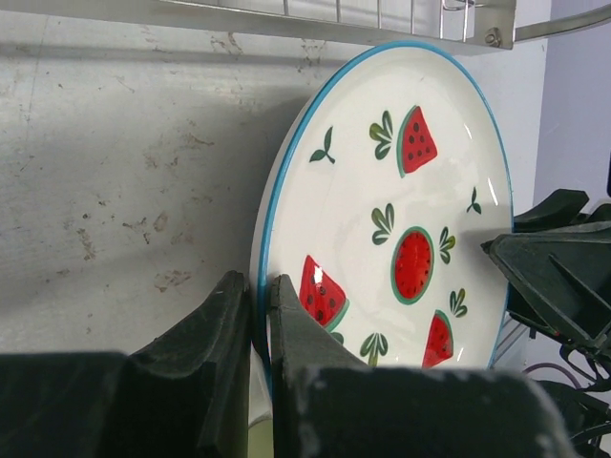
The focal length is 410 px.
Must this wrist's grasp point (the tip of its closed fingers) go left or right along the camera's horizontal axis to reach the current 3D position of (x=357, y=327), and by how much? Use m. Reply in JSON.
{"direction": "right", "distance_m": 0.041}

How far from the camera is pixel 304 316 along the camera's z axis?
101 mm

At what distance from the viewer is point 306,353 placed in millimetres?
78

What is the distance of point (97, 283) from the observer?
0.622ft

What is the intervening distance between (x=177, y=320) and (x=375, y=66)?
0.164 meters

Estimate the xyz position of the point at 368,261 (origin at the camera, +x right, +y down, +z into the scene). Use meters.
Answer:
(0.030, 0.016, 0.201)

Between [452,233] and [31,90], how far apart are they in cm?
22.4

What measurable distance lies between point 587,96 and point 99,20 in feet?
2.339

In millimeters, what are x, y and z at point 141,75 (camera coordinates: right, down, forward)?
(-78, -73, 192)

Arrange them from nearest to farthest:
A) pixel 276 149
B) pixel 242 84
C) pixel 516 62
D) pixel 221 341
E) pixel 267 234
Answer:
1. pixel 221 341
2. pixel 267 234
3. pixel 242 84
4. pixel 276 149
5. pixel 516 62

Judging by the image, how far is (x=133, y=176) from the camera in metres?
0.196

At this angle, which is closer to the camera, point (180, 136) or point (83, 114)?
point (83, 114)

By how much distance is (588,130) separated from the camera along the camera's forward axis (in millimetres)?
662

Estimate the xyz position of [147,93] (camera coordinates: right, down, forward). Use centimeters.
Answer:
(-7.7, -6.6, 19.6)

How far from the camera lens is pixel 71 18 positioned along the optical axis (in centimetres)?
16.7

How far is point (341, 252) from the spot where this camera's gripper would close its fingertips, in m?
0.049

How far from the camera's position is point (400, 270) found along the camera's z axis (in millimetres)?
219

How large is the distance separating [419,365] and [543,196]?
603 mm

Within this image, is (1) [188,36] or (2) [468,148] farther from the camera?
(2) [468,148]

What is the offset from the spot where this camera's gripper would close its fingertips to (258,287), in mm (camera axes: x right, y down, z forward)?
(2, -1, -22)

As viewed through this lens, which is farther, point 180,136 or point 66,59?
point 180,136

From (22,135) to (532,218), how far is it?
0.302 m

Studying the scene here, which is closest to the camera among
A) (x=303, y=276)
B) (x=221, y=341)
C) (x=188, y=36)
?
(x=221, y=341)

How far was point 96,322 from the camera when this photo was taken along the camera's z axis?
7.54 inches

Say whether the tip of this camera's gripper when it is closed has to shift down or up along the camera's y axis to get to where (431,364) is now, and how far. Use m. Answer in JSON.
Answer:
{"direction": "down", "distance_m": 0.058}

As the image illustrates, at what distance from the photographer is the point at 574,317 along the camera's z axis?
25.0 centimetres

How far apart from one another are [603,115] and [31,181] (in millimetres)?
753
